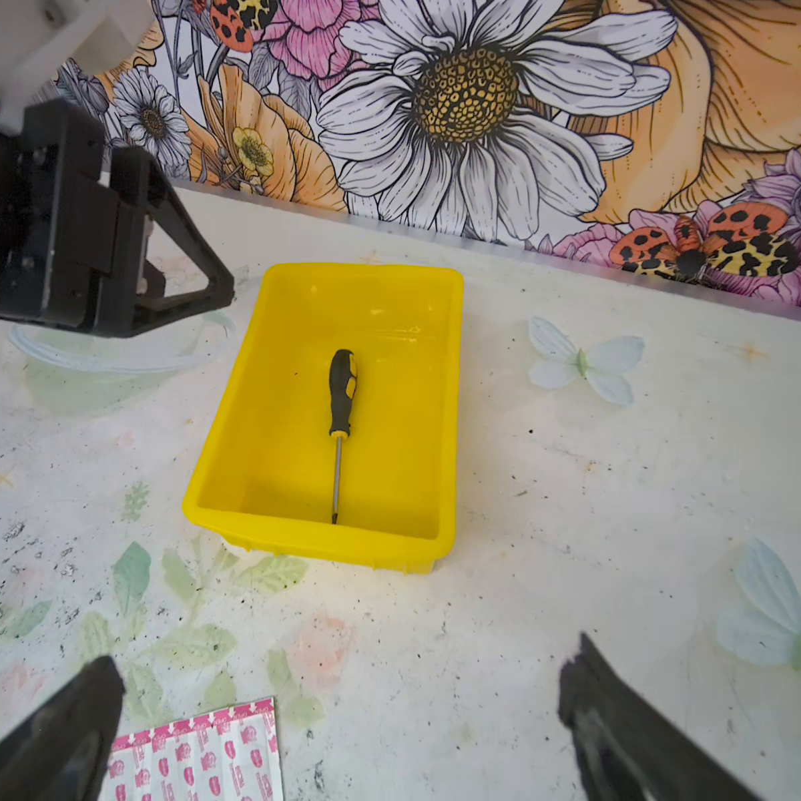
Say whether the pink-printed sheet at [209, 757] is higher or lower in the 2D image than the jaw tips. lower
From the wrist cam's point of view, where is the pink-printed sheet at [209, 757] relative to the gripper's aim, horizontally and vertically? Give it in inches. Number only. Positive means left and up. (3.3, -8.7)
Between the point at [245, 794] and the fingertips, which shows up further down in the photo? the point at [245, 794]
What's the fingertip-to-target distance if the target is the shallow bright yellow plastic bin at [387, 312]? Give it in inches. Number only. 14.4
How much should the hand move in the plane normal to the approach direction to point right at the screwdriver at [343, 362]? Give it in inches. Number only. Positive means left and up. (-0.2, -2.0)
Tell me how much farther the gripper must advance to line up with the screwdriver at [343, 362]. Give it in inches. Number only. 12.7
